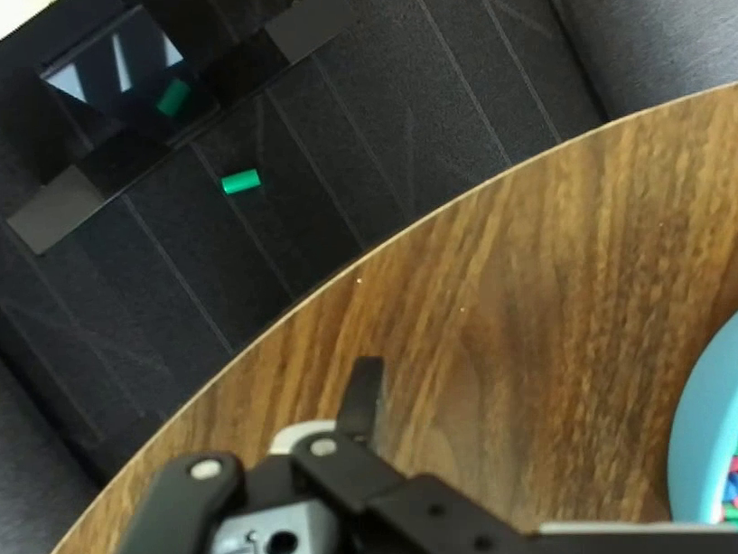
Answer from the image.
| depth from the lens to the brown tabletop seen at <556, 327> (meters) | 0.194 |
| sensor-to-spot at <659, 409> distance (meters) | 0.199 |
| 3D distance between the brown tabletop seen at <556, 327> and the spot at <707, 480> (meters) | 0.060 |
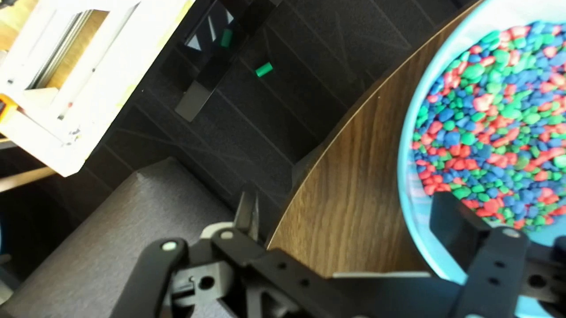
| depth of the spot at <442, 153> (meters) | 0.204 |
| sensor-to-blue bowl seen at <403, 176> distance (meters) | 0.197 |
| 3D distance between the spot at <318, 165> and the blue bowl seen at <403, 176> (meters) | 0.054 |
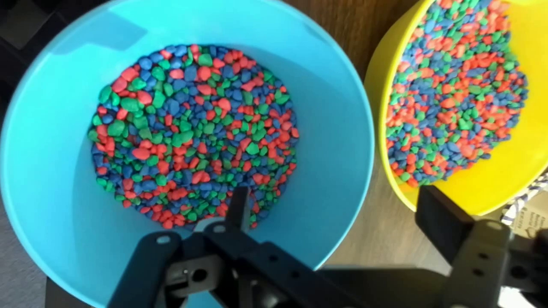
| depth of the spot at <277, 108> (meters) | 0.205 |
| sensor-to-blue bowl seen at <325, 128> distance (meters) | 0.200 |
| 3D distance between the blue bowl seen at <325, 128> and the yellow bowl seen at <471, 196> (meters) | 0.139 |
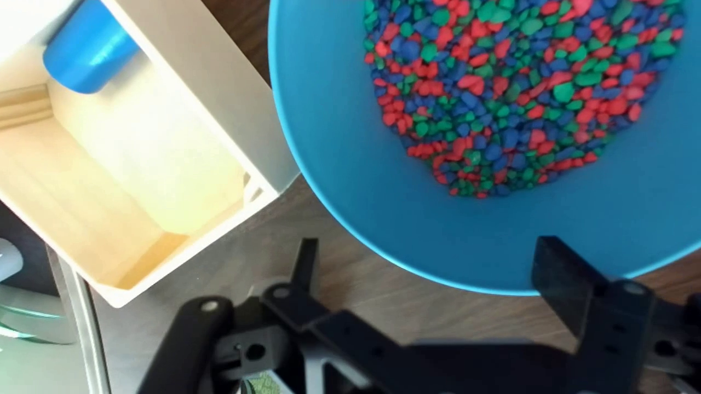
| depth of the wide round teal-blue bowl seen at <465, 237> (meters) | 0.184 |
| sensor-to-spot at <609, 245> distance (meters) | 0.158 |
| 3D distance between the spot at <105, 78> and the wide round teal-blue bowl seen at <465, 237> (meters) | 0.204 |
